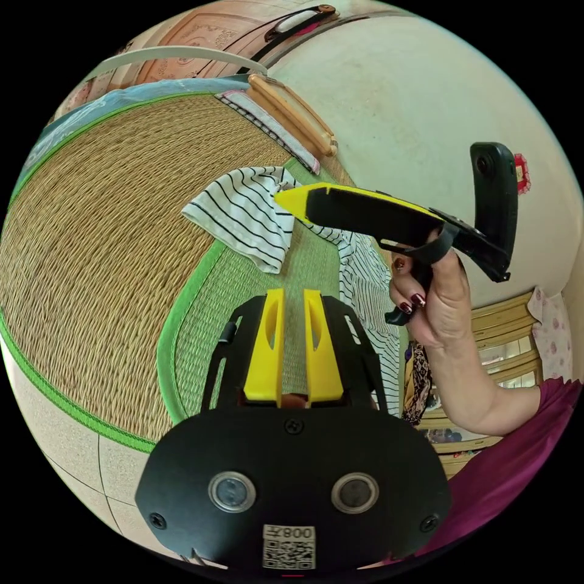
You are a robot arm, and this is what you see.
When you look at this photo, can you tell me which of the two, pixel (385, 334) or pixel (355, 163), is positioned farther away from the camera that took it? Answer: pixel (355, 163)
In this picture, how far from the camera is pixel (241, 211)? A rough figure will do. Answer: 0.22 meters
From the camera, how far is pixel (229, 289)? A rough figure will do. Answer: 0.20 meters
the depth at pixel (338, 393)? A rough figure will do. Answer: 0.06 meters
